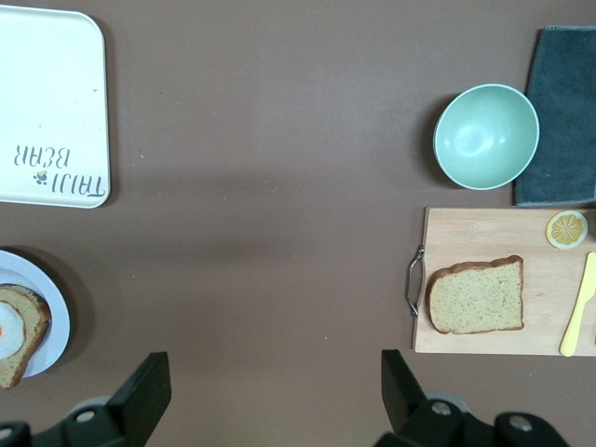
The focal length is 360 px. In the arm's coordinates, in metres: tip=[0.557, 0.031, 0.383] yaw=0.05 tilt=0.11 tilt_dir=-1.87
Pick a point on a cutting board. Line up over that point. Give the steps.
Cutting board: at (460, 235)
Where the gripper would land: (300, 207)
Error right in the picture: about 0.238 m
Error up in the picture: about -0.041 m
Picture right, in the arm's axes = (cos(yaw), sin(yaw)) = (cos(0.05), sin(0.05)) = (0.999, 0.050)
Picture up, in the arm's axes = (-sin(yaw), cos(yaw)) = (-0.050, 0.999)
Move = error right * picture right + error up * picture up = 0.238 * (0.999, 0.050) + (-0.041) * (-0.050, 0.999) = (0.240, -0.029) m
Target = tip + move = (0.557, 0.031) + (0.240, -0.029) = (0.797, 0.002) m
Distance to move = sqrt(0.240^2 + (-0.029)^2) = 0.242 m
Lined up before the move (within 0.02 m)? 0.242 >= 0.02, so no
